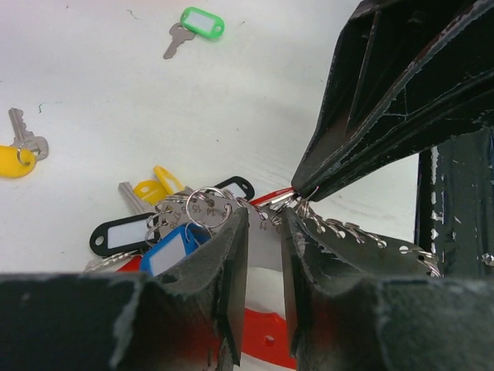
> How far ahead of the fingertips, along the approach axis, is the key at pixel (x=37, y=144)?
8.0 centimetres.
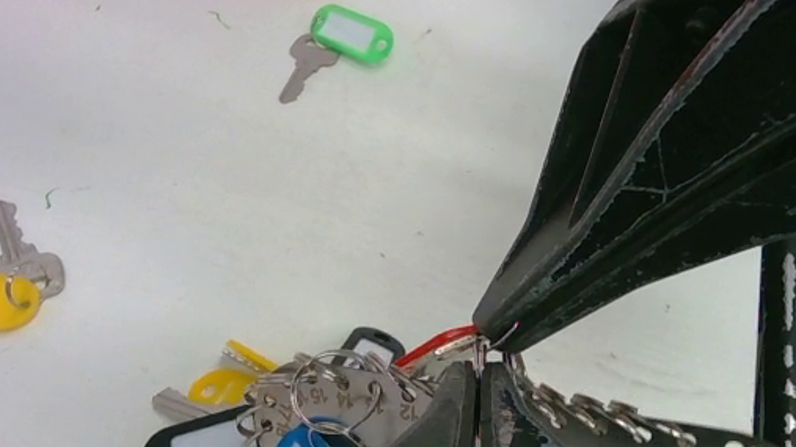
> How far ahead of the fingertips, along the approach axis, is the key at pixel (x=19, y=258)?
7.9 centimetres.
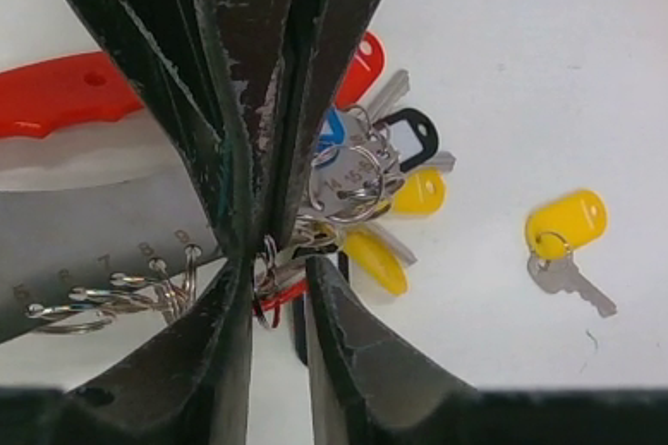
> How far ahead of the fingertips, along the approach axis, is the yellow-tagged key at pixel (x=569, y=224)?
8.8 centimetres.
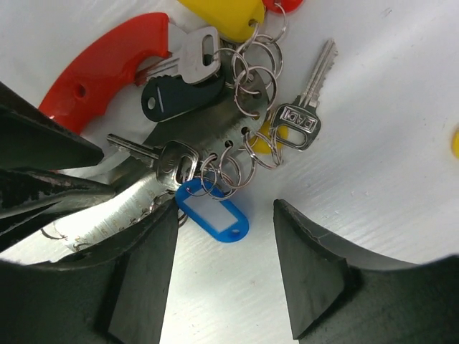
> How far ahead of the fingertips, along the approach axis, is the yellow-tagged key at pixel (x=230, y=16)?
5.0 centimetres.
